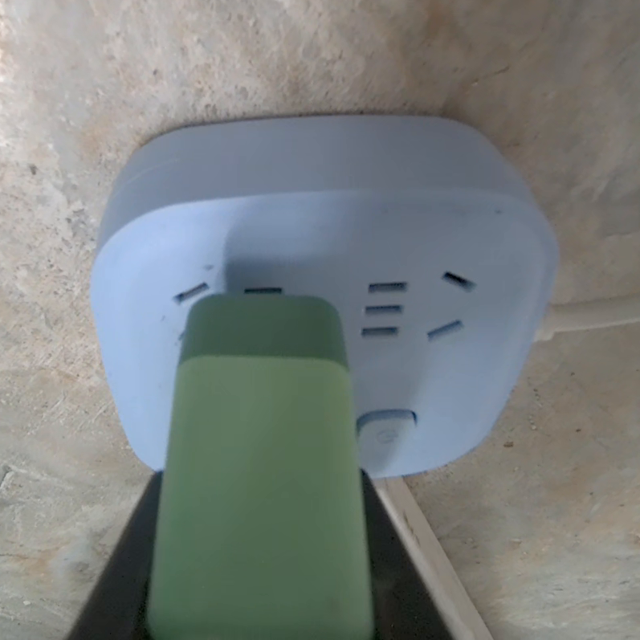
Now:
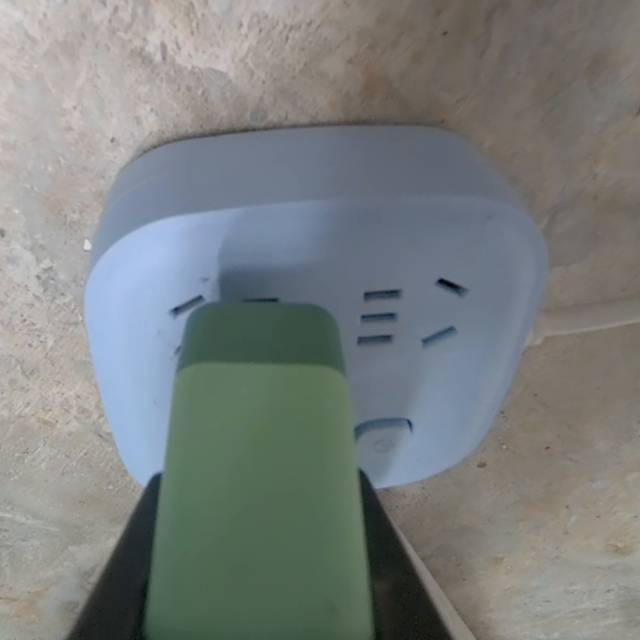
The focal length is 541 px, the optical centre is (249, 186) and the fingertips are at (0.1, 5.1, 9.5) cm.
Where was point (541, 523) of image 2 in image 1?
[563, 508]
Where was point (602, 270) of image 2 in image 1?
out of view
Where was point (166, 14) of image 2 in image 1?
out of view
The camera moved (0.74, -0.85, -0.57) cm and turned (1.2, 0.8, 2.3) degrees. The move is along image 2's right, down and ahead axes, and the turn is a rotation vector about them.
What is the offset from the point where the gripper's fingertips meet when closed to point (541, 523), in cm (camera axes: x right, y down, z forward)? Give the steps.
Match in image 1: (563, 508)
Lens distortion: small
Corrected for the turn = (563, 508) rotated by (-1.2, -0.8, -2.3) degrees = (570, 508)
Disparity in x = 570 - 541 = 29 px
Pixels from centre = 570 - 249 = 321 px
Depth = (focal length · move right - pixels from centre · move ahead) / disparity = (541 · 0.74 - 321 · (-0.57)) / 29 = (400.34 - (-182.97)) / 29 = 583.31 / 29 = 20.1 cm
Right of the camera ≈ 10.9 cm
Down from the camera ≈ 11.6 cm
From the fingertips = (right, down, depth) - fingertips = (10.9, 11.6, 20.1) - (0.1, 5.1, 9.5) = (10.8, 6.5, 10.6) cm
If I closed now, would that point be between the fingertips? no
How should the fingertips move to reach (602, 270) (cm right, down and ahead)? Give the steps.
Match in image 1: out of view, so can't triangulate
Depth by eye ≈ 13.5 cm
Right of the camera ≈ 8.9 cm
Down from the camera ≈ 1.9 cm
From the fingertips = (right, down, depth) - fingertips = (8.9, 1.9, 13.5) - (0.1, 5.1, 9.5) = (8.8, -3.2, 4.0) cm
If I closed now, would that point be between the fingertips? no
